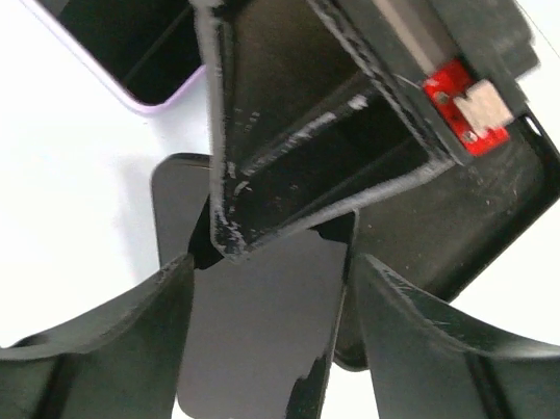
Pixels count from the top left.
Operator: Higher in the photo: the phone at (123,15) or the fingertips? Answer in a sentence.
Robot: In the photo, the phone at (123,15) appears higher than the fingertips.
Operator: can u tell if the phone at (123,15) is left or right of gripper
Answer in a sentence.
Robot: That's left.
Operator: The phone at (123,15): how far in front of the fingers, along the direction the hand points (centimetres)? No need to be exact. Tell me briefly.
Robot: Roughly 8 centimetres.
